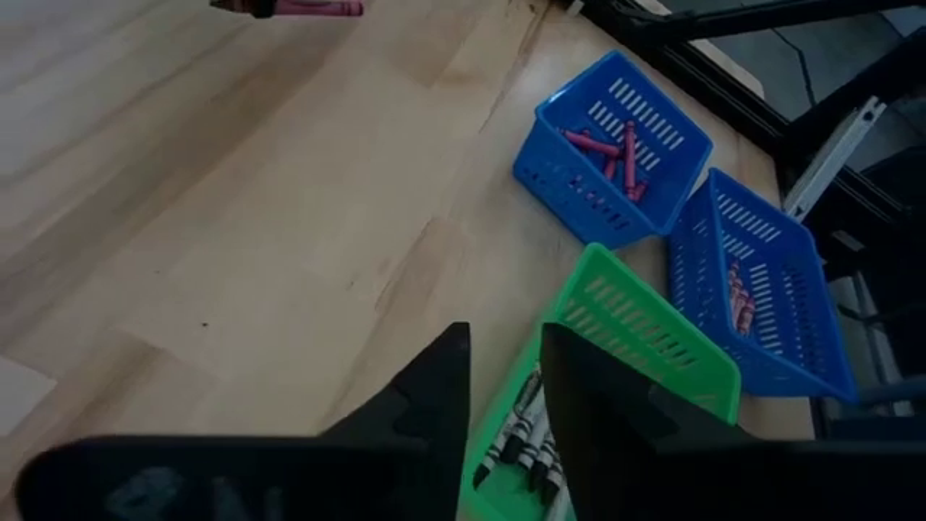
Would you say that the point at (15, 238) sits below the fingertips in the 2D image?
no

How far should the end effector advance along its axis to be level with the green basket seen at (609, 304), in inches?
around 5.8 in

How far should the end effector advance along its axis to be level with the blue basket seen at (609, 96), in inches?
around 12.7 in

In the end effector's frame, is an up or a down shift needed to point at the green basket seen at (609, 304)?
down

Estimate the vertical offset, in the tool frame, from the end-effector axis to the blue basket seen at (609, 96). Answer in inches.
up 2.2 in

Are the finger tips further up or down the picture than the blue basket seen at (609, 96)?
down

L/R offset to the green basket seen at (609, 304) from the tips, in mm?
right 71 mm

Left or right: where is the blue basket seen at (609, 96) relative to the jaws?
right

